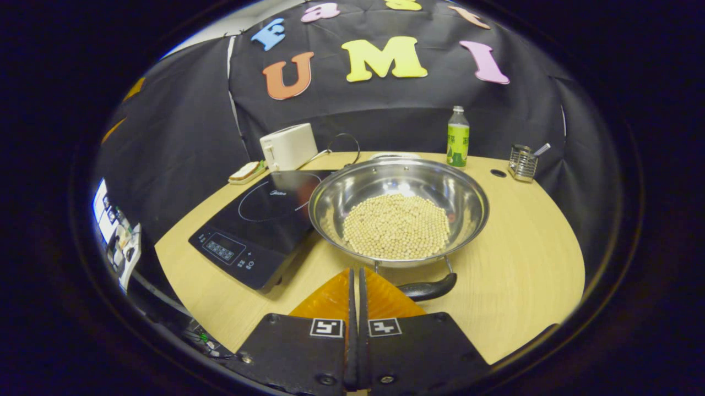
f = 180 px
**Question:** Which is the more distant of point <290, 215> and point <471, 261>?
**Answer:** The more distant is point <290, 215>.

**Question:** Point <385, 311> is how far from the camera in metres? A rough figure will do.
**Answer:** 0.08 meters, roughly.

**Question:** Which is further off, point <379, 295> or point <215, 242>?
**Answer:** Point <215, 242>, it's more distant.

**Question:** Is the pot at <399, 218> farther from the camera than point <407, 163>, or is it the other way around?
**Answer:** Point <407, 163> is deeper.

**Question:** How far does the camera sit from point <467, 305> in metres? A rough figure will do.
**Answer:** Maybe 0.14 meters.

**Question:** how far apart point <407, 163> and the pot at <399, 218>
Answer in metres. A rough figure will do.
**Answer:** Close to 0.14 meters.

